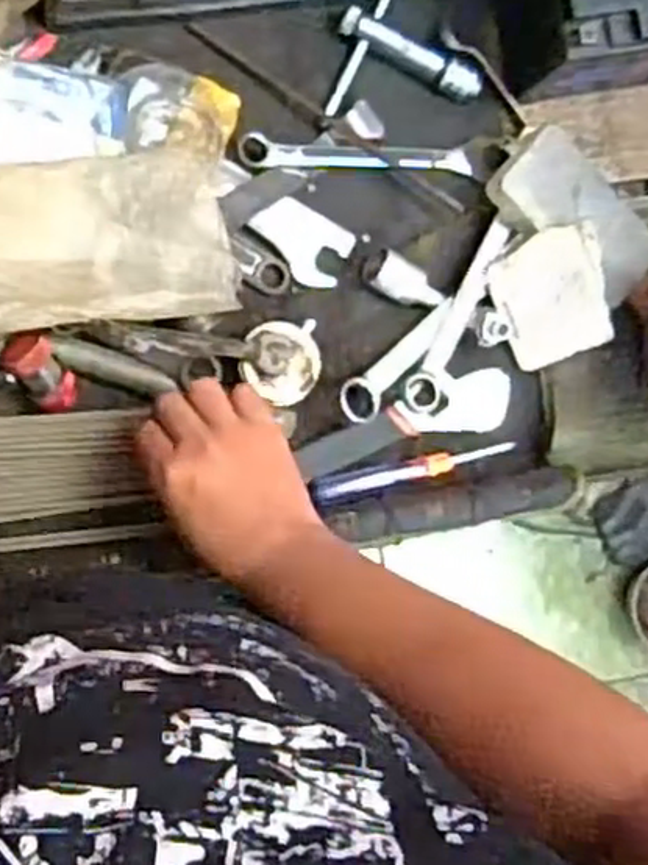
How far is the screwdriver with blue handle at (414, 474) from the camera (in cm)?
72.7
